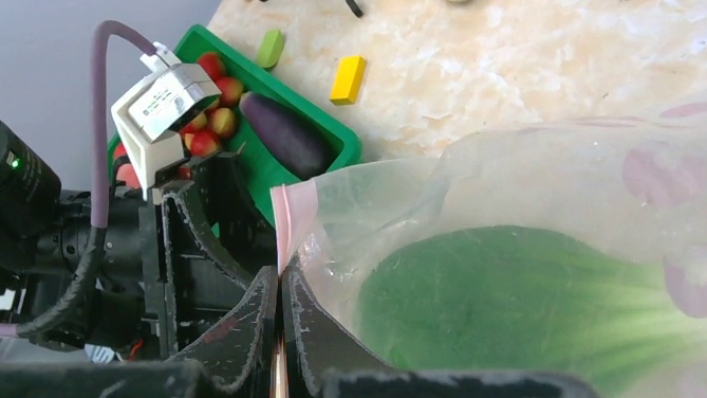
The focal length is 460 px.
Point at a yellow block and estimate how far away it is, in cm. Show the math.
Position in the image: (348, 82)
Edges: (341, 104), (355, 56)
Size in pixels = √((355 − 341)² + (104 − 56)²) = 50 px
Actual size ≈ 5.4 cm
Distance from the camera = focal length × actual size / size in pixels = 460 × 5.4 / 50 = 49.7 cm
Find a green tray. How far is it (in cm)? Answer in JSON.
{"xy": [266, 174], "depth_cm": 50.6}
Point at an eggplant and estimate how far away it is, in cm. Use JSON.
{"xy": [295, 142], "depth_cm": 43.5}
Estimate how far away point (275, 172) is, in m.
0.499
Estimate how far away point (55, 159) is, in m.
0.710
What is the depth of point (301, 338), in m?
0.088
